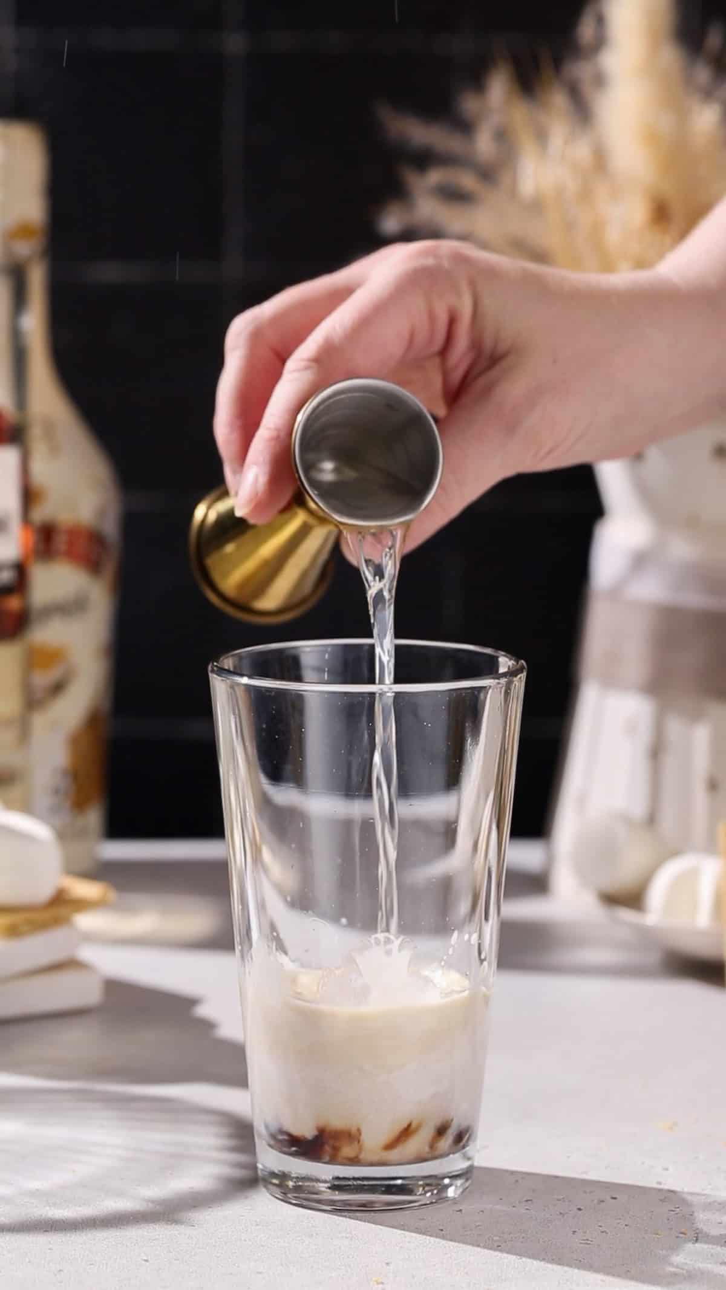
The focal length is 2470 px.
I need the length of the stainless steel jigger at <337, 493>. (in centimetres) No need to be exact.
8

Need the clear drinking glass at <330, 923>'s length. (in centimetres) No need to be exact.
15

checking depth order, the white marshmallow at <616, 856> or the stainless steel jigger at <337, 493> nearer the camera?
stainless steel jigger

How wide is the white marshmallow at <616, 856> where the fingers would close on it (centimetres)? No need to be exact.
3

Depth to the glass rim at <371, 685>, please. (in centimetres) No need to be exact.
64

